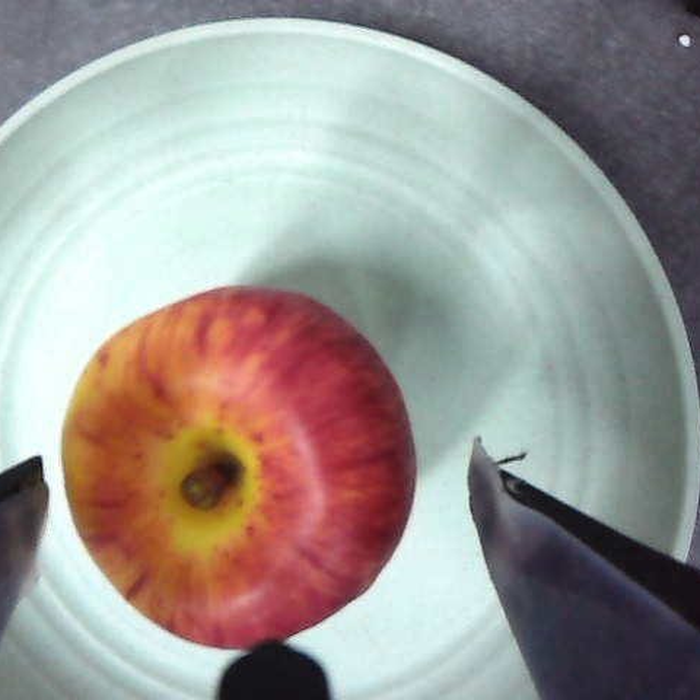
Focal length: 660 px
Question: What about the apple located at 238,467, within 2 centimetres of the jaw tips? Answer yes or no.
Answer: Yes

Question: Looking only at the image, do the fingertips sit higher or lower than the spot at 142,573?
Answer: In the image, the fingertips appear higher than the spot at 142,573.

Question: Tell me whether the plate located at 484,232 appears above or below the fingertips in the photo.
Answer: The plate located at 484,232 appears above the fingertips in the photo.

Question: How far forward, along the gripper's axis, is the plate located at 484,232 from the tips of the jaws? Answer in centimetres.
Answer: Measured along the approach axis, the fingertips are short of the plate located at 484,232 by 5.8 centimetres.

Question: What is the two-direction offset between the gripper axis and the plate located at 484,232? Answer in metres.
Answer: To center the plate located at 484,232 on the tool axis, the gripper moves 0.059 metres to the right and 0.038 metres up.

